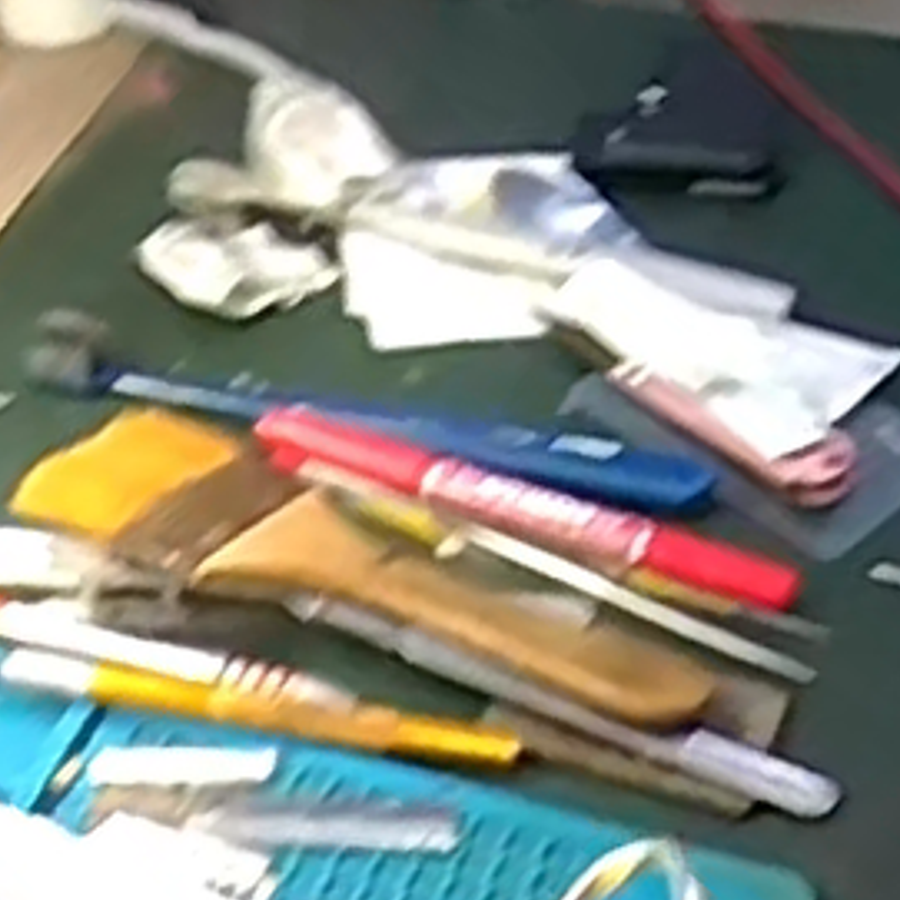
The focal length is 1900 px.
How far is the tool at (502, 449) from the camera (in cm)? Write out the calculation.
Edge pixels: (30, 345), (716, 505)
Real size across the line of sight ~ 18.5 cm
Apparent size = sqrt((716 - 30)**2 + (505 - 345)**2) = 704 px
Distance = focal length * real size / apparent size = 1900 * 18.5 / 704 = 49.9 cm
